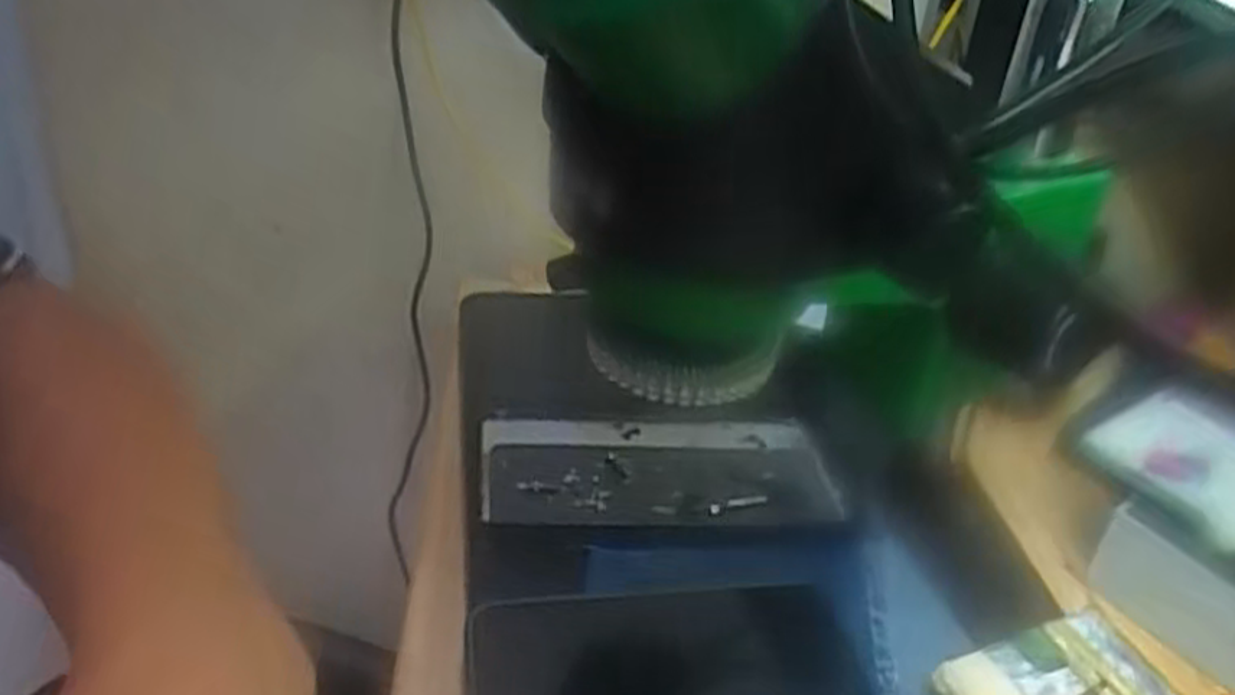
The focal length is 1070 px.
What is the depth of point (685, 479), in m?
0.51
